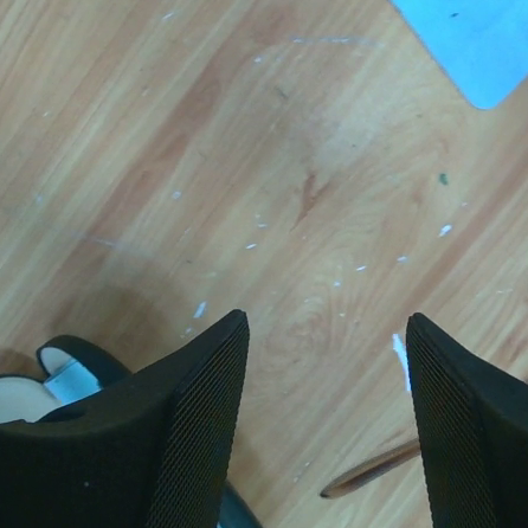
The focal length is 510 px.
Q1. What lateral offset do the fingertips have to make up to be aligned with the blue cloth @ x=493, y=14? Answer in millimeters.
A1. Roughly 76 mm to the right for the blue cloth.

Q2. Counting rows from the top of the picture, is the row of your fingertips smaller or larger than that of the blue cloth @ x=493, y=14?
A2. The row number is larger for the fingertips.

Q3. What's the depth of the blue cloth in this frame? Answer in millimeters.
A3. Approximately 239 mm.

